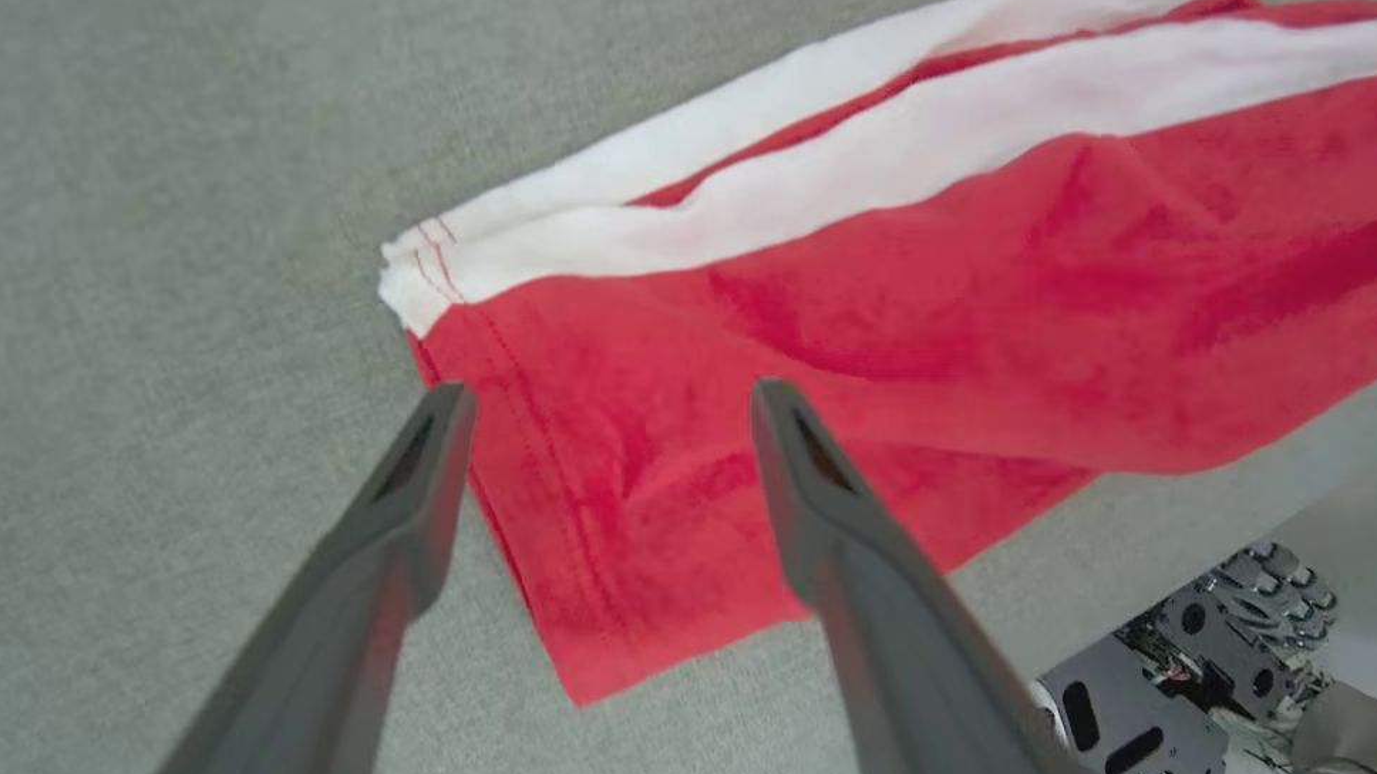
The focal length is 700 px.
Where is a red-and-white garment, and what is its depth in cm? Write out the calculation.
Pixel: (969, 271)
Opposite edges: (893, 15), (1075, 491)
Size in the image = √((1075 - 893)² + (491 - 15)²) = 510 px
Real size ≈ 14.8 cm
Distance = focal length · real size / size in the image = 700 · 14.8 / 510 = 20.3 cm
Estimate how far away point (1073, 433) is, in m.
0.187
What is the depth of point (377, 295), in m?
0.174
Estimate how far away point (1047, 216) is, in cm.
18.6
